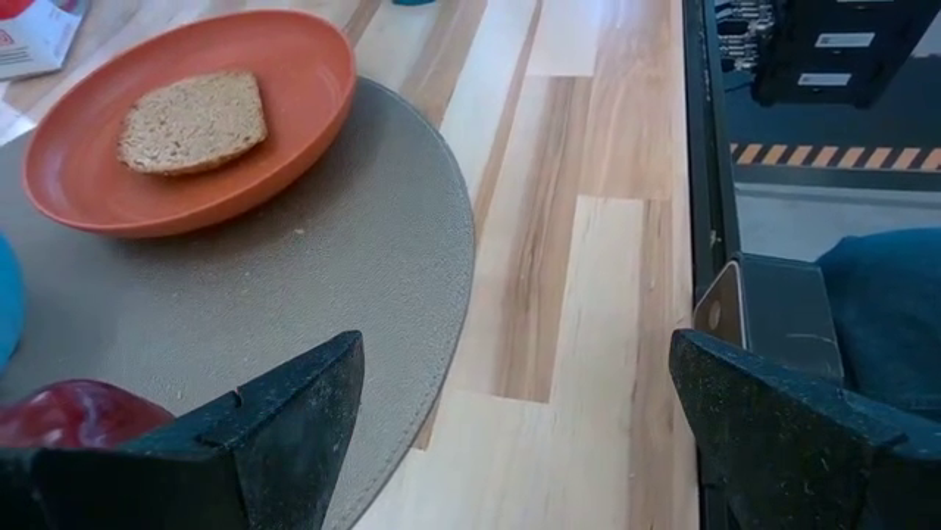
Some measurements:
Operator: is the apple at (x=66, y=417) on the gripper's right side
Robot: Nope.
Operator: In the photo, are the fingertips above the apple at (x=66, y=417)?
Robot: Yep.
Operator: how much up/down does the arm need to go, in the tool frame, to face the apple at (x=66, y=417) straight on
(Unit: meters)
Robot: Down: 0.03 m.
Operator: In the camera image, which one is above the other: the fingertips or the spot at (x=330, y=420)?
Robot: The fingertips.
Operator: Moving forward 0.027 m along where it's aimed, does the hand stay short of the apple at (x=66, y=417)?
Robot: Nope.
